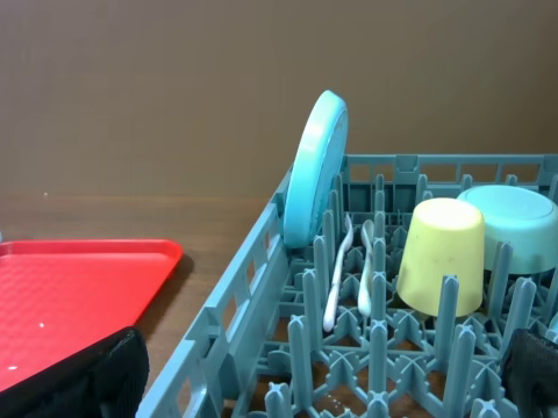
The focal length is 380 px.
the plate near (313,174) lateral side ... left
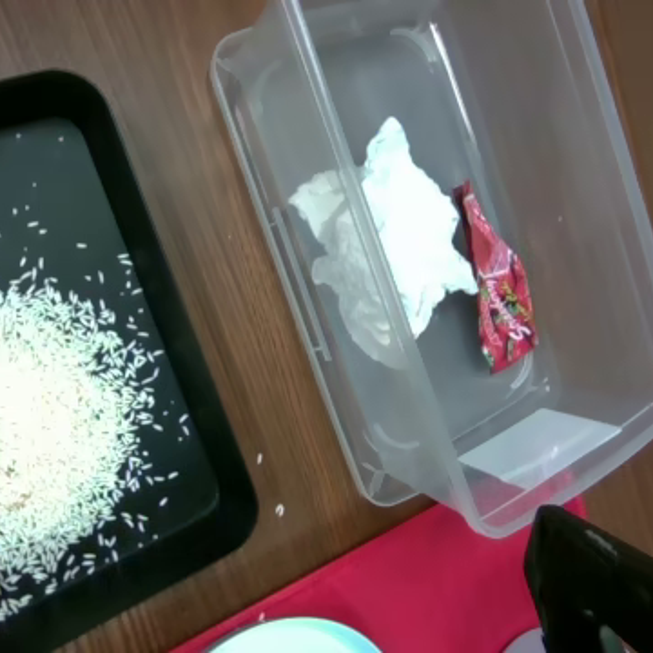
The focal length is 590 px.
the black tray near (155,289) lateral side ... left
